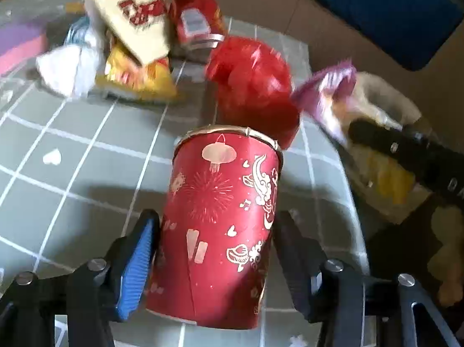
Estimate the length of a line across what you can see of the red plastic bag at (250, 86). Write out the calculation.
Physical size ≈ 7.9 cm
Opposite edges: (205, 67), (301, 107)
Size in the image = √((301 - 205)² + (107 - 67)²) = 104 px
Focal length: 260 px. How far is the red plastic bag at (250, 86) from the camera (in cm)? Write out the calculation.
Depth = focal length × physical size / size in the image = 260 × 7.9 / 104 = 19.8 cm
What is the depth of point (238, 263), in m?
0.086
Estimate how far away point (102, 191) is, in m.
0.163
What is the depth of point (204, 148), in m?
0.107
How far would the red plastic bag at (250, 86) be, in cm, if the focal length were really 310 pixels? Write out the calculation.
Depth = focal length × physical size / size in the image = 310 × 7.9 / 104 = 23.5 cm
